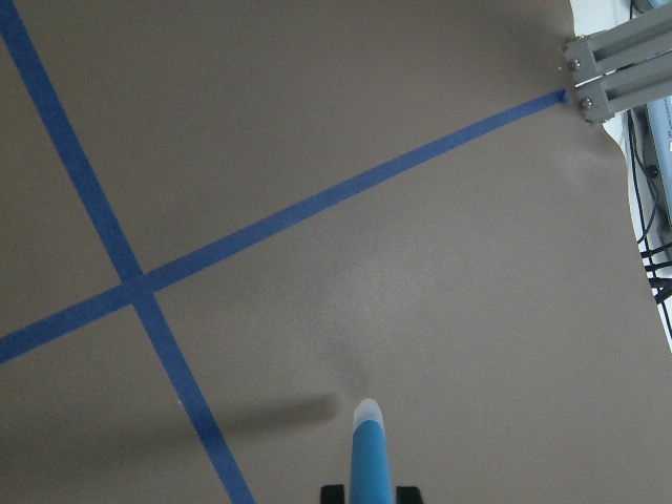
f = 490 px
Need depth of pixel (648, 71) from the camera. Answer in m. Round it. The depth is 0.36 meters.
If I drew a straight line from pixel (126, 121) to pixel (567, 239), how long would it be? Answer in m. Round it. Around 0.33 meters, point to point.
State how much farther from the camera pixel (567, 239) is than pixel (126, 121). Answer in m. Round it. Roughly 0.16 meters.
Please report the distance between the lens and pixel (495, 414). Answer in m. Round it. 0.34 meters from the camera.
